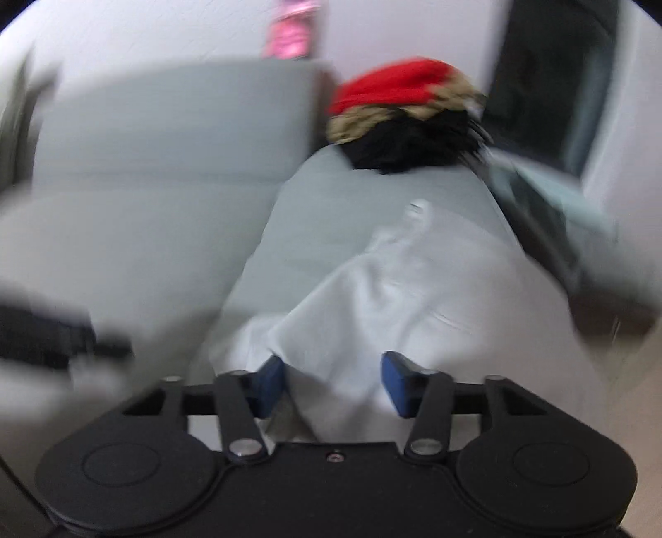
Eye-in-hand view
Q1. What is the depth value of point (389, 151)?
(A) 895 millimeters
(B) 563 millimeters
(C) 222 millimeters
(D) 354 millimeters
A1. (D)

Q2. Depth ordering question: point (514, 505) in front of point (276, 71) relative to the camera?
(A) No
(B) Yes
A2. (B)

Q3. Which is the more distant of point (185, 116) and point (109, 401)?
(A) point (109, 401)
(B) point (185, 116)
A3. (B)

